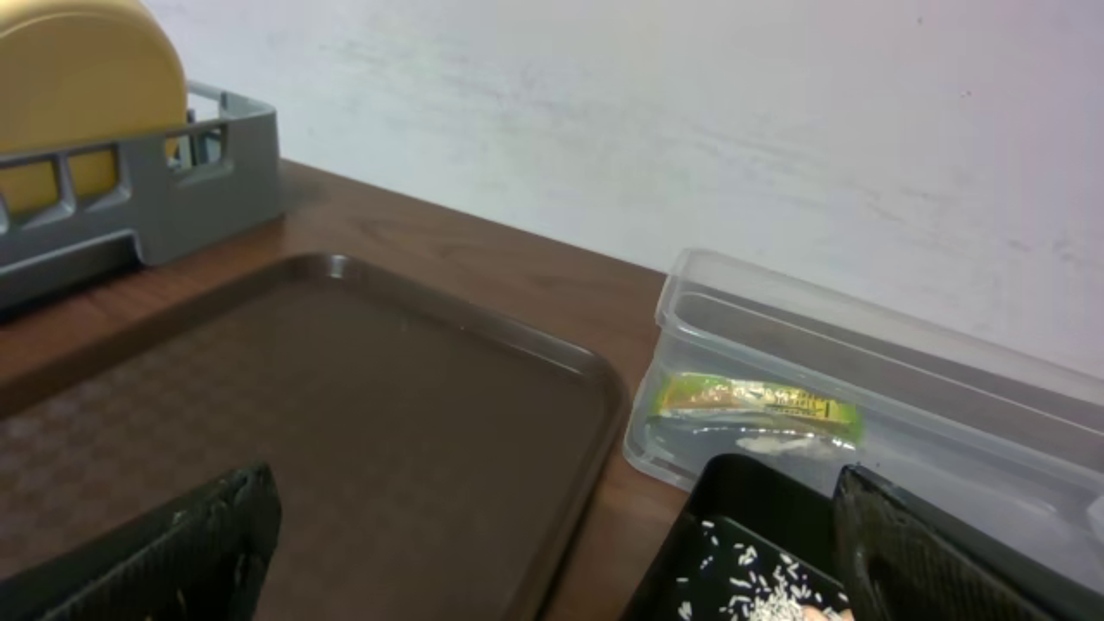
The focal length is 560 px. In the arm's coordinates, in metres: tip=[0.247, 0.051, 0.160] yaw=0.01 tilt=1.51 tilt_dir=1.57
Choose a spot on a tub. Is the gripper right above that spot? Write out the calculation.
Tub: pixel (865, 345)
Spot straight below the gripper: below the picture
Offset right in the picture ≈ 0.234 m
Offset up in the picture ≈ 0.258 m
Picture right, in the arm's axes = (cos(yaw), sin(yaw)) = (cos(0.01), sin(0.01)) = (1.000, 0.010)
Picture up, in the arm's axes = (-sin(yaw), cos(yaw)) = (-0.010, 1.000)
Move = offset right × picture right + offset up × picture up = 0.234 × (1.000, 0.010) + 0.258 × (-0.010, 1.000) = (0.231, 0.260) m
Target = tip + move = (0.247, 0.051) + (0.231, 0.260) = (0.478, 0.311) m
Distance to move = √(0.231² + 0.260²) = 0.348 m
Lined up (within 0.02 m)? 0.348 ≥ 0.02, so no
